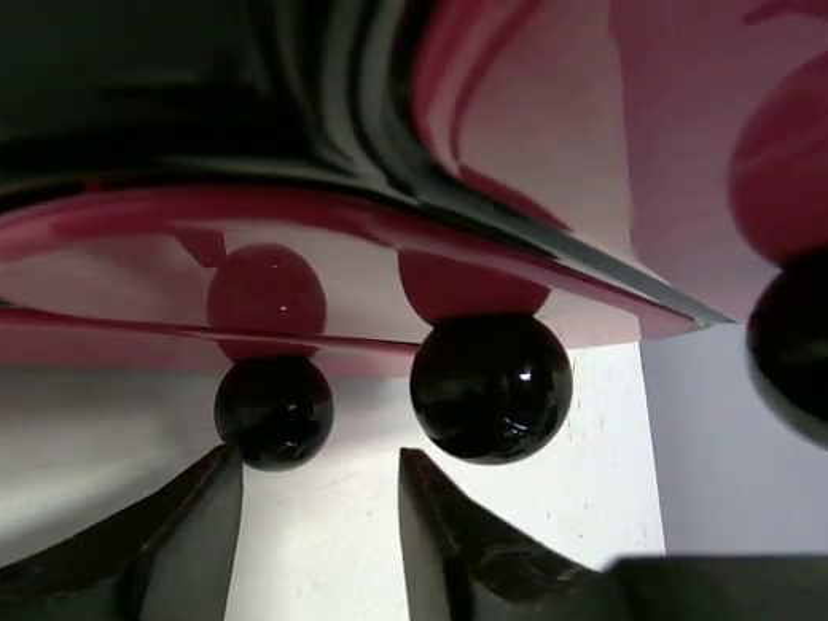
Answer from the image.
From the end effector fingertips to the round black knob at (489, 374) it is 0.053 m.
